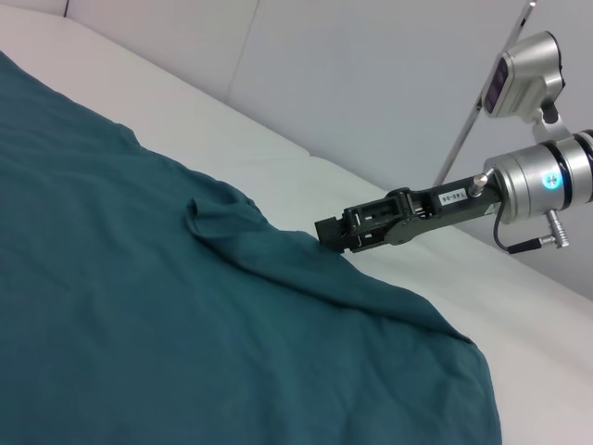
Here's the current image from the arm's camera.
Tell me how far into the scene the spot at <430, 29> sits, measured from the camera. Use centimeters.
78.2 cm

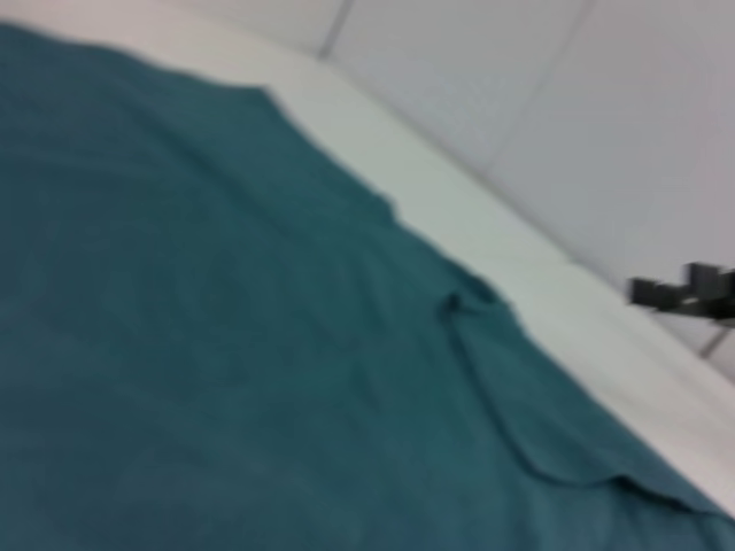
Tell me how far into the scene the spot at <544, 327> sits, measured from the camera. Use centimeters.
65.7 cm

